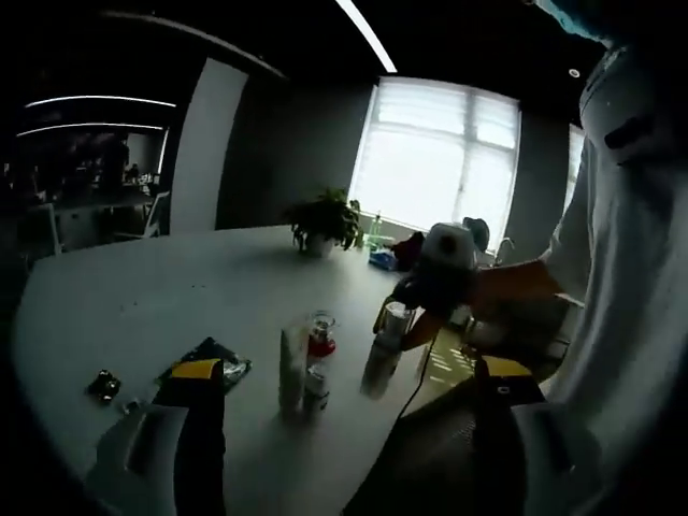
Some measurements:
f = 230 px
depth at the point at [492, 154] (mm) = 1836
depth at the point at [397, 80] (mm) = 2085
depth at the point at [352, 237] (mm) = 1045
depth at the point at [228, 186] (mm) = 3245
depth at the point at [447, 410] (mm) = 250
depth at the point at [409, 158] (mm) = 2248
